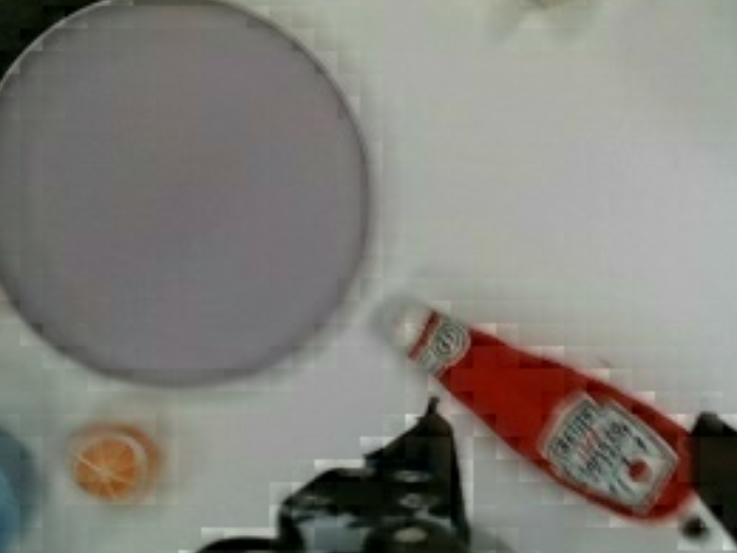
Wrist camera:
Question: Camera-to-ketchup at (503, 387) range? (in cm)
Answer: 53.5 cm

Question: How much distance lies between the ketchup at (503, 387) and the spot at (514, 426), point to point? (in cm)
Answer: 2.5 cm

Question: Tell me the distance between the camera and the spot at (352, 307). (in cm)
Answer: 56.5 cm

Question: dist the spot at (525, 551) to the spot at (355, 245)? (in cm)
Answer: 22.5 cm

Question: Quick one: depth of the spot at (525, 551)? (in cm)
Answer: 55.5 cm

Question: What distance separates the spot at (514, 426) from the camera? (in cm)
Answer: 53.0 cm

Question: How far off is the spot at (52, 341) from whoever took this picture? (in cm)
Answer: 56.1 cm

